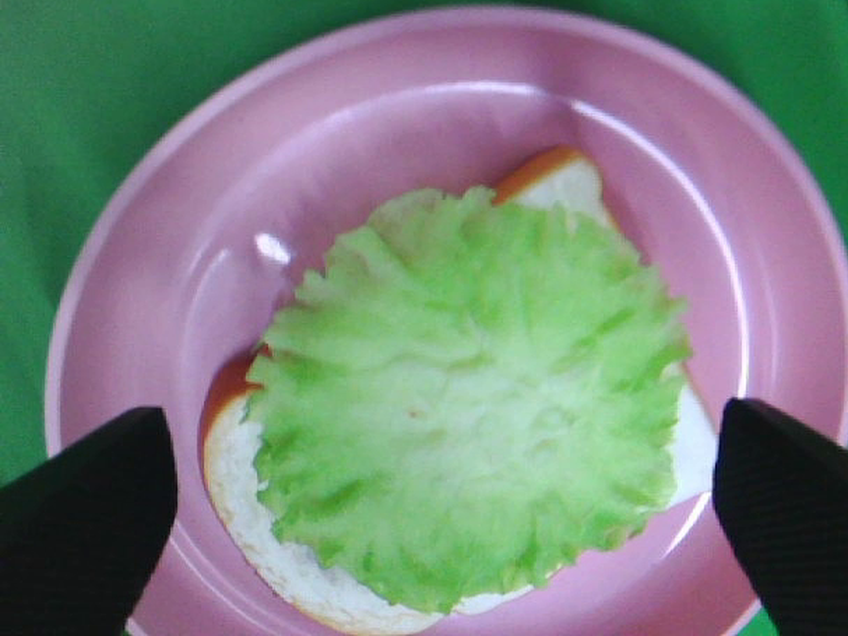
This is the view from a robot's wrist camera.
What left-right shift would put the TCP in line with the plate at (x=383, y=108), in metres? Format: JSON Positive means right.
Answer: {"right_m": -0.014}
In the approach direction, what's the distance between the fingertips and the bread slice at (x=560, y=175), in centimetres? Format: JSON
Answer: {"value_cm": 6.8}
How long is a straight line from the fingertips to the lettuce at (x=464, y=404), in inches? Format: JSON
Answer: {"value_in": 2.4}
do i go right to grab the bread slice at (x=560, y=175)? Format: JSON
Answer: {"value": true}
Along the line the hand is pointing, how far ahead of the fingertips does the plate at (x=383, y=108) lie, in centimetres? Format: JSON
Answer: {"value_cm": 7.4}
